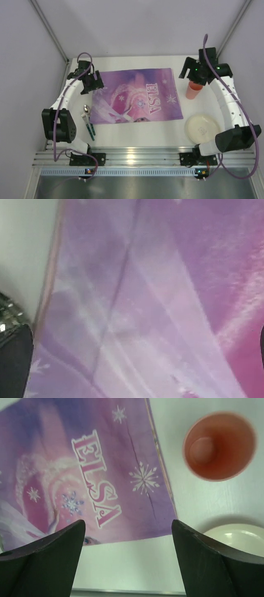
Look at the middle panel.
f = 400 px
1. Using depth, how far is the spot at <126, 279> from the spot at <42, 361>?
8.5 cm
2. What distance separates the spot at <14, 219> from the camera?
24.9 cm, roughly.
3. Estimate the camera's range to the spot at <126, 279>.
Estimated at 26.7 cm.
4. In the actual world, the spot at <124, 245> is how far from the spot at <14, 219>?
Somewhere around 7.1 cm.
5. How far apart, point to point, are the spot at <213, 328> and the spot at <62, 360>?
Just about 11.0 cm.
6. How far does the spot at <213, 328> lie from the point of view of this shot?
28.6 cm or so.
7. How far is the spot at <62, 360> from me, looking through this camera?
I'd say 28.7 cm.
